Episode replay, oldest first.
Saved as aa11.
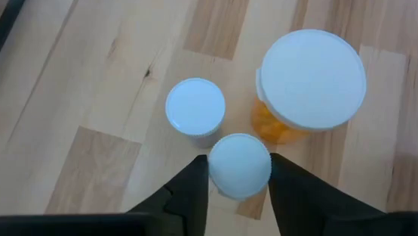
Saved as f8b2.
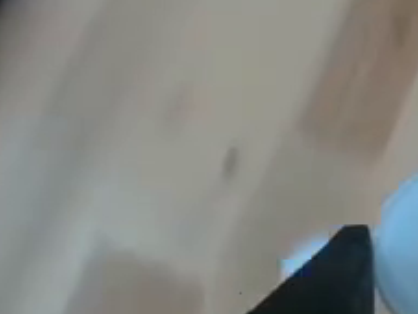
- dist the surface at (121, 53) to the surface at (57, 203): 0.07 meters.
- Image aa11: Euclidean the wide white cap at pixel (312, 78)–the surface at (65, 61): 0.17 meters.
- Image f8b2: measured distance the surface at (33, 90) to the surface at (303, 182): 0.12 meters.
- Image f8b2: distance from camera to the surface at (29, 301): 0.30 meters.
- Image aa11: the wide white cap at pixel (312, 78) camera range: 0.10 meters.
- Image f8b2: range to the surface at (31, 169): 0.31 meters.
